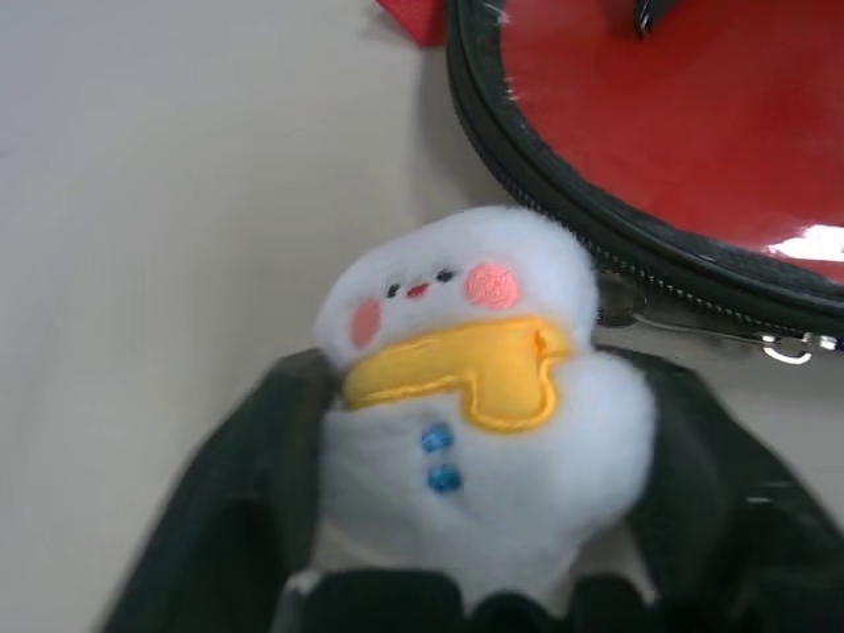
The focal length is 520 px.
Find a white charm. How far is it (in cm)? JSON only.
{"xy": [470, 397], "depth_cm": 7.3}
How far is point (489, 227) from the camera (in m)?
0.088
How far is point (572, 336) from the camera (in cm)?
8.0
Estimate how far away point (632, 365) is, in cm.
8.3
